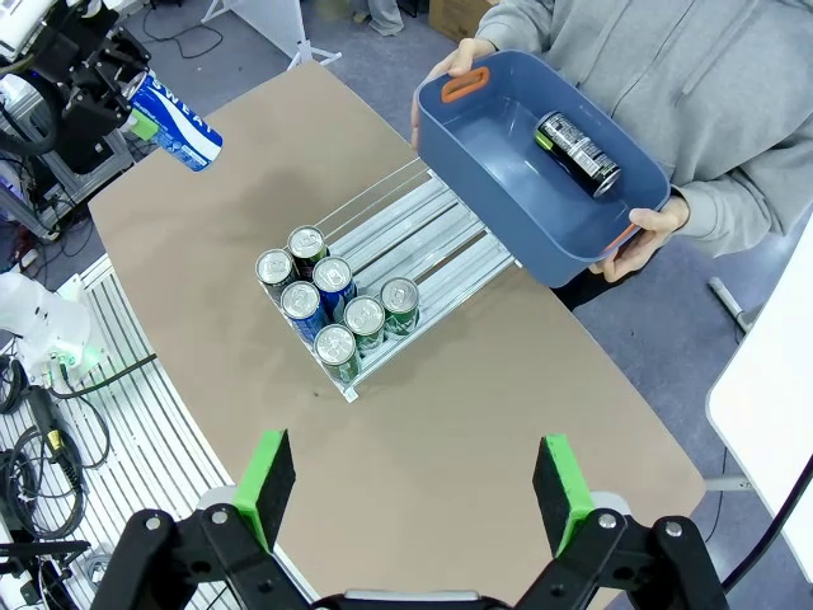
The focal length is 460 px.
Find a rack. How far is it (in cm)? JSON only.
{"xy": [408, 228], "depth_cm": 77.0}
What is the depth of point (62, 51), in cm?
26.8
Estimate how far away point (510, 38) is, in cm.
57.3
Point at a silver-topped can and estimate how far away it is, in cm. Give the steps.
Pixel: (362, 311)
Endpoints: (352, 330), (383, 315)
Span in the image = sqrt((383 - 352)**2 + (330 - 315)**2) = 34 px
True span ~ 4.5 cm
Depth = focal length * true span / span in the image = 460 * 4.5 / 34 = 60.9 cm
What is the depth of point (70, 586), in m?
0.65
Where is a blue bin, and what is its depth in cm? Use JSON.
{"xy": [480, 115], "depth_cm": 58.3}
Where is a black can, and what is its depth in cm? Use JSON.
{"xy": [574, 151], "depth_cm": 51.6}
